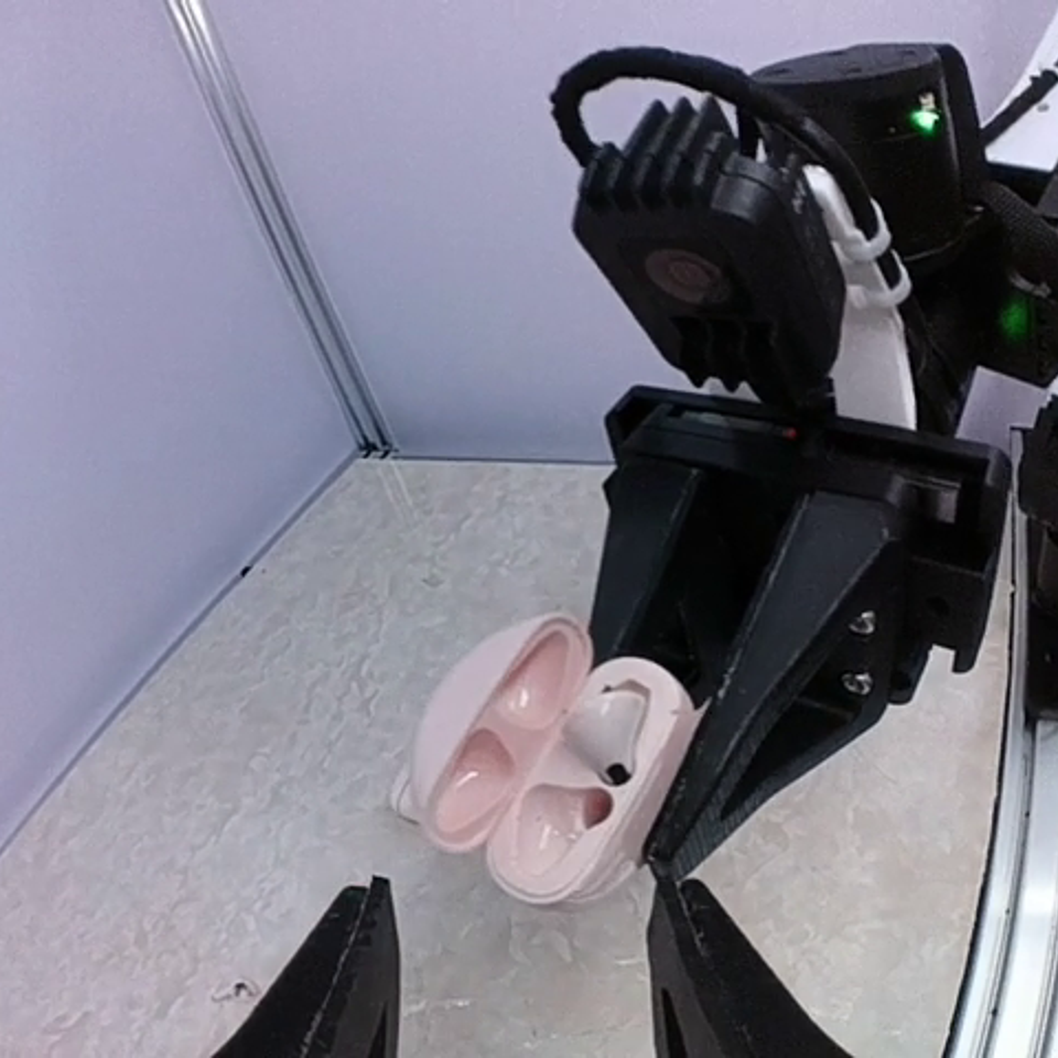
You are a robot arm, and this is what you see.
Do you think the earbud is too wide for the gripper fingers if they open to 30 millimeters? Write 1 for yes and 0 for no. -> 0
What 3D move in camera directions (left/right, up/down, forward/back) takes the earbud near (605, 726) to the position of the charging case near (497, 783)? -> 19 millimeters left / 11 millimeters down / 1 millimeter forward
